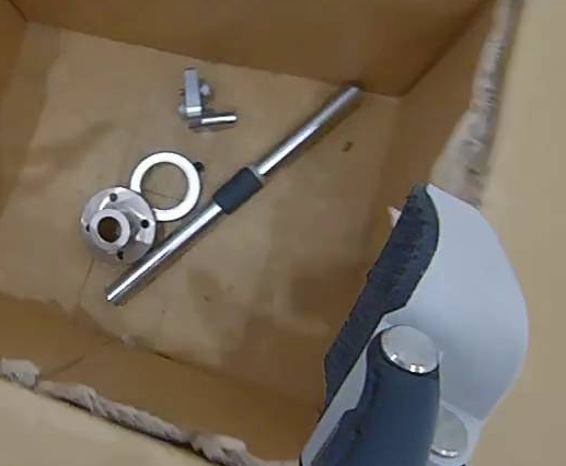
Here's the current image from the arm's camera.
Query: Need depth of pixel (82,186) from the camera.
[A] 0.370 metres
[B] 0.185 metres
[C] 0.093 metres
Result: [A] 0.370 metres
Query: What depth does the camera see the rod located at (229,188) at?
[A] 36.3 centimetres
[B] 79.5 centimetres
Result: [A] 36.3 centimetres
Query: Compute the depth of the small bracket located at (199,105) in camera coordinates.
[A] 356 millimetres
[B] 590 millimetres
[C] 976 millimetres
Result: [A] 356 millimetres
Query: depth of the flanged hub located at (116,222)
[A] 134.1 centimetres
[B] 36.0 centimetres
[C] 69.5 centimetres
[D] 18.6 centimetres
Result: [B] 36.0 centimetres
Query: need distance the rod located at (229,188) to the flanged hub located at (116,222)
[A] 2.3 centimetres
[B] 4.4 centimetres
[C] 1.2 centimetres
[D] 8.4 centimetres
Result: [D] 8.4 centimetres
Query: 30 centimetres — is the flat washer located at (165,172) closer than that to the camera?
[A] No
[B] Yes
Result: [A] No
